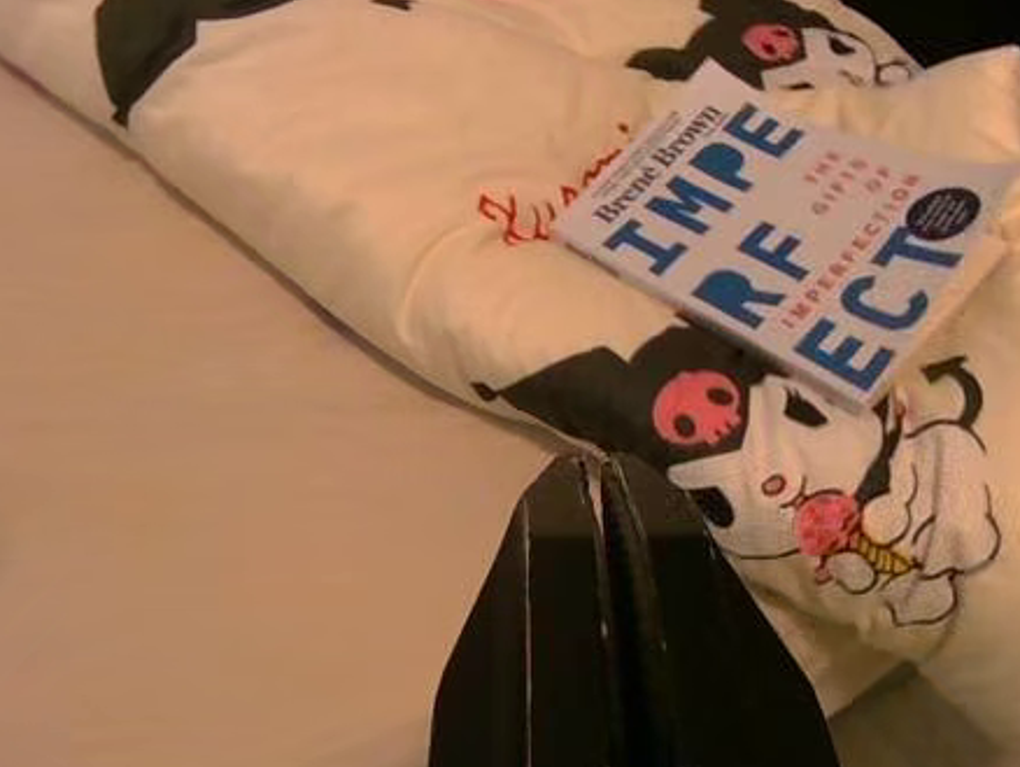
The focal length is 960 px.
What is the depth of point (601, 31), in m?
0.657
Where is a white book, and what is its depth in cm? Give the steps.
Position in the image: (778, 245)
Endpoints: (650, 123), (960, 304)
Size in pixels = √((960 - 650)² + (304 - 123)²) = 359 px
Physical size ≈ 18.8 cm
Distance from the camera = focal length · physical size / size in pixels = 960 · 18.8 / 359 = 50.3 cm
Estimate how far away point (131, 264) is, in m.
0.516
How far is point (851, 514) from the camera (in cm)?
38.8
